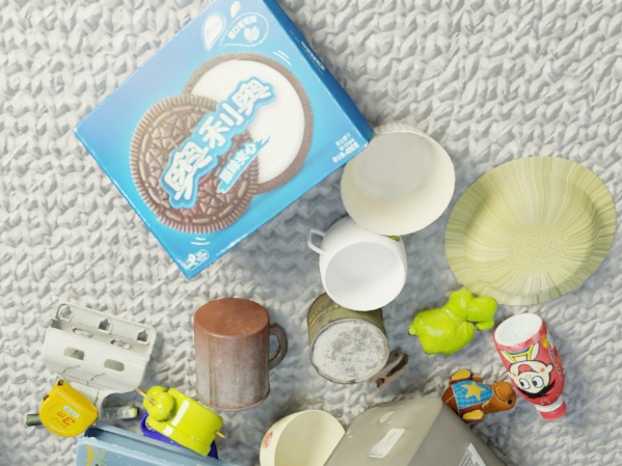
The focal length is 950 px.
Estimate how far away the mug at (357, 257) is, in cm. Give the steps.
Edge pixels: (308, 248), (404, 248)
Physical size: about 10.5 cm
Size in pixels = 404 - 308 = 96 px
Distance from the camera = focal length * physical size / size in pixels = 950 * 10.5 / 96 = 103.9 cm
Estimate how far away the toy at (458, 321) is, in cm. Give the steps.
Edge pixels: (420, 344), (494, 299)
Physical size: about 10.0 cm
Size in pixels = sqrt((494 - 420)^2 + (344 - 299)^2) = 87 px
Distance from the camera = focal length * physical size / size in pixels = 950 * 10.0 / 87 = 109.2 cm
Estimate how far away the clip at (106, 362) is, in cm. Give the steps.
Edge pixels: (43, 342), (146, 373)
Physical size: about 12.9 cm
Size in pixels = sqrt((146 - 43)^2 + (373 - 342)^2) = 108 px
Distance from the camera = focal length * physical size / size in pixels = 950 * 12.9 / 108 = 113.5 cm
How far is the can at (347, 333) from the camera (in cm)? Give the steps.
Edge pixels: (326, 294), (326, 379)
Physical size: about 9.8 cm
Size in pixels = 379 - 294 = 85 px
Distance from the camera = focal length * physical size / size in pixels = 950 * 9.8 / 85 = 109.5 cm
